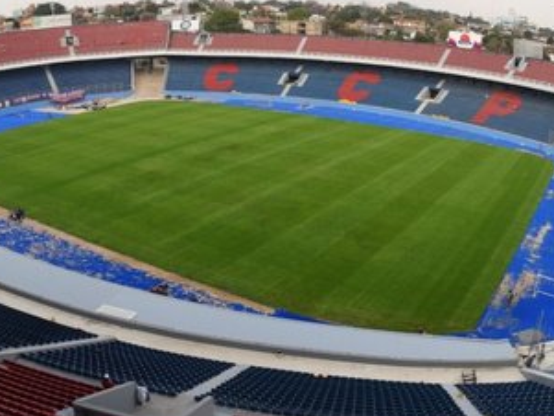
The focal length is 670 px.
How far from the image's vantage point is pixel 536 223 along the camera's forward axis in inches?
1353

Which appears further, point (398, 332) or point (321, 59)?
point (321, 59)

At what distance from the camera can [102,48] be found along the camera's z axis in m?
70.0

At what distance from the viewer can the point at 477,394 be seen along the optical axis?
1853cm

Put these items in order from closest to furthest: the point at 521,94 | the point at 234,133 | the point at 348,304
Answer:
the point at 348,304 < the point at 234,133 < the point at 521,94

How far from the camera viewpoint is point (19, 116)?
55144 millimetres

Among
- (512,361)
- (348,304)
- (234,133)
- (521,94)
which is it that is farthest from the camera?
(521,94)

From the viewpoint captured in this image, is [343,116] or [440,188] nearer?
[440,188]

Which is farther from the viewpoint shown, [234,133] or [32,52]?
[32,52]

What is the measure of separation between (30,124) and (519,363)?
42252mm

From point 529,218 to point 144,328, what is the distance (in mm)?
22018

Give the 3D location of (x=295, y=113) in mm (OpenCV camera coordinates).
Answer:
(1669, -8147, 58253)

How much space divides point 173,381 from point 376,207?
64.3ft

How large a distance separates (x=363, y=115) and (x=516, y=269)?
31835 millimetres

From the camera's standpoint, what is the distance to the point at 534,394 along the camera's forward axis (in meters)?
18.4

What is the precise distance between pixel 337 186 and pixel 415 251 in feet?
31.3

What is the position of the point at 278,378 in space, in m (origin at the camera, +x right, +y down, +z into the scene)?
(0.07, 4.94, 19.36)

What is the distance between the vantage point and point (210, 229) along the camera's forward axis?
31516 millimetres

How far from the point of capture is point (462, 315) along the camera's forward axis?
2457cm

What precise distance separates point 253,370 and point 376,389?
3.69 m

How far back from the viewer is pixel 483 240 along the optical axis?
103 feet

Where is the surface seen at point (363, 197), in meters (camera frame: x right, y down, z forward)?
(4.77, -0.55, 36.56)

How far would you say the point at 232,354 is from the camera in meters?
21.6
